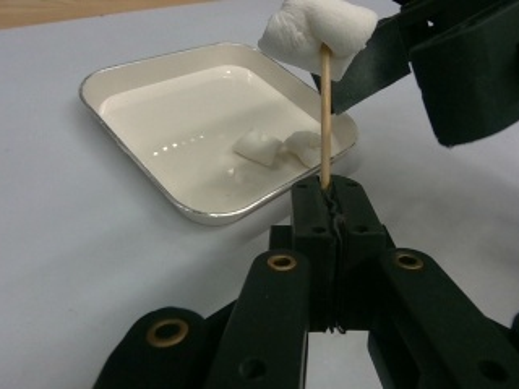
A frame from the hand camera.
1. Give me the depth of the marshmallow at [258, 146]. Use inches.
9.4 in
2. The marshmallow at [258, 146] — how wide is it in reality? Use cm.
2.5 cm
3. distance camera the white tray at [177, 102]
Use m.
0.260 m
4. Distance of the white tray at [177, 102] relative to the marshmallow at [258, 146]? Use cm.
7.5 cm
